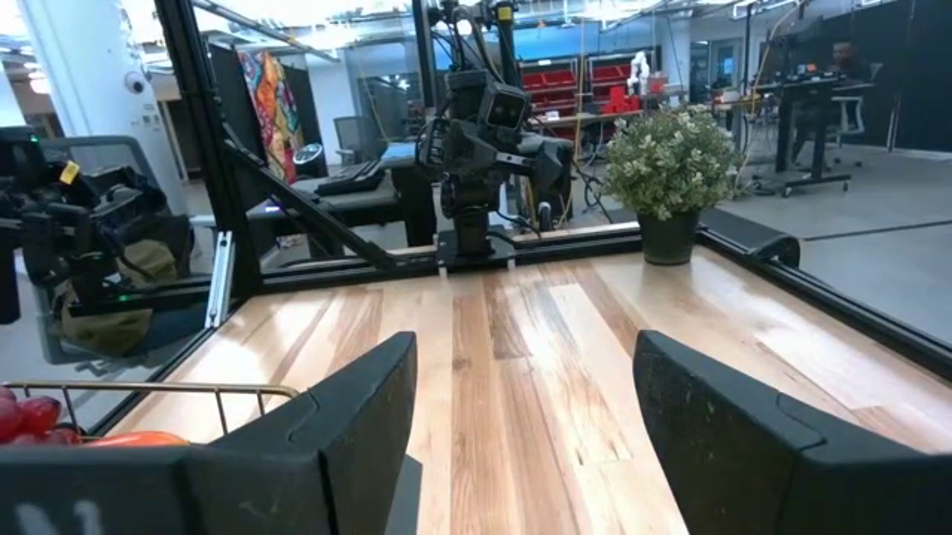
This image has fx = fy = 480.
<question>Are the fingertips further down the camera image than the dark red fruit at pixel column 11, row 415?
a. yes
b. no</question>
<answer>b</answer>
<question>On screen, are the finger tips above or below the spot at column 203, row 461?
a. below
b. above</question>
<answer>b</answer>
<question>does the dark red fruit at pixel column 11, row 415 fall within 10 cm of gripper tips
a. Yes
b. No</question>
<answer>b</answer>
